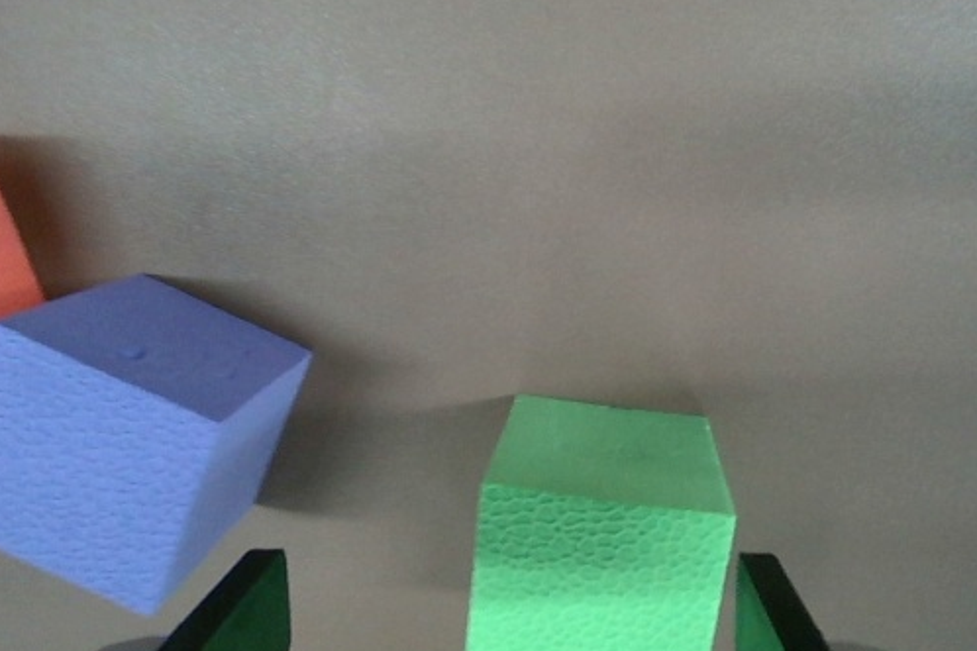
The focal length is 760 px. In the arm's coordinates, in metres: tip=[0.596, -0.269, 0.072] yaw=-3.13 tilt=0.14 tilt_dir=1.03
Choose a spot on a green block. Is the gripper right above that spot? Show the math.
Green block: at (607, 516)
Going straight down, the gripper lands at: (521, 552)
Offset right in the image: about 0.020 m
Offset up in the image: about 0.009 m
Image right, in the arm's axes = (cos(yaw), sin(yaw)) = (cos(-3.13), sin(-3.13)) = (-1.000, -0.012)
Image up, in the arm's axes = (-sin(yaw), cos(yaw)) = (0.012, -1.000)
Move = offset right * image right + offset up * image up = 0.020 * (-1.000, -0.012) + 0.009 * (0.012, -1.000) = (-0.020, -0.009) m
Target = tip + move = (0.596, -0.269) + (-0.020, -0.009) = (0.576, -0.278) m
Distance to move = sqrt((-0.020)^2 + (-0.009)^2) = 0.022 m
Lined up (within 0.02 m)? 0.022 >= 0.02, so no
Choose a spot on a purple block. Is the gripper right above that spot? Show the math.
Purple block: at (128, 412)
Going straight down, the gripper lands at: (521, 552)
Offset right in the image: about -0.095 m
Offset up in the image: about 0.034 m
Image right, in the arm's axes = (cos(yaw), sin(yaw)) = (cos(-3.13), sin(-3.13)) = (-1.000, -0.012)
Image up, in the arm's axes = (-sin(yaw), cos(yaw)) = (0.012, -1.000)
Move = offset right * image right + offset up * image up = -0.095 * (-1.000, -0.012) + 0.034 * (0.012, -1.000) = (0.095, -0.033) m
Target = tip + move = (0.596, -0.269) + (0.095, -0.033) = (0.691, -0.302) m
Distance to move = sqrt(0.095^2 + (-0.033)^2) = 0.101 m
Lined up (within 0.02 m)? 0.101 >= 0.02, so no
